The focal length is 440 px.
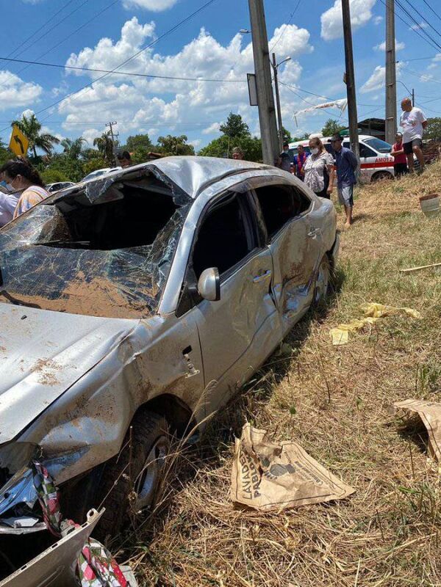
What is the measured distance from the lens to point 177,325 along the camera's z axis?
7.57 feet

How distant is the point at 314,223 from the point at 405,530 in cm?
294

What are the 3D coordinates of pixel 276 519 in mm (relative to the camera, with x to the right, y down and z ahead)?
(271, 1088, 2139)

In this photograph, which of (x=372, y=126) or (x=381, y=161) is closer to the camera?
(x=381, y=161)

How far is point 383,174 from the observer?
13977mm

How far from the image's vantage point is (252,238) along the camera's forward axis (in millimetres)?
3281

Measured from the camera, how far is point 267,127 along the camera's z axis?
899 centimetres

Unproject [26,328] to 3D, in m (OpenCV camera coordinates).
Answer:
(-0.94, 0.17, 2.15)

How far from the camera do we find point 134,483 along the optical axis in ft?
6.62

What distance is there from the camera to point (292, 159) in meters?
15.7

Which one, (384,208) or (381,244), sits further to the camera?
(384,208)

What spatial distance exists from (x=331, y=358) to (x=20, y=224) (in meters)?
2.66

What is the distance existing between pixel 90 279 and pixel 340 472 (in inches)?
70.0

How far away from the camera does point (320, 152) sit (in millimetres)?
8219

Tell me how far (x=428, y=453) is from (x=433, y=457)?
0.14 feet

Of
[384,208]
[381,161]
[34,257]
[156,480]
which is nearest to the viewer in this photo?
[156,480]

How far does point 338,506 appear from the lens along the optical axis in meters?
2.22

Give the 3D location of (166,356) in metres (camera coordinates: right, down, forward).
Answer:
(-0.27, 0.31, 2.20)

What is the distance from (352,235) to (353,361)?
5.03 meters

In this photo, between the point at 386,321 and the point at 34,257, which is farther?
the point at 386,321

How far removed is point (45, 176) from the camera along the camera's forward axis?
4097 cm

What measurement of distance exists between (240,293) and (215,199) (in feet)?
2.12

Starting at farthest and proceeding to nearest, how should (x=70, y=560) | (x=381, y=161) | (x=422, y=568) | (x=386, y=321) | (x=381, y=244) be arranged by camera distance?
(x=381, y=161) > (x=381, y=244) > (x=386, y=321) > (x=422, y=568) > (x=70, y=560)
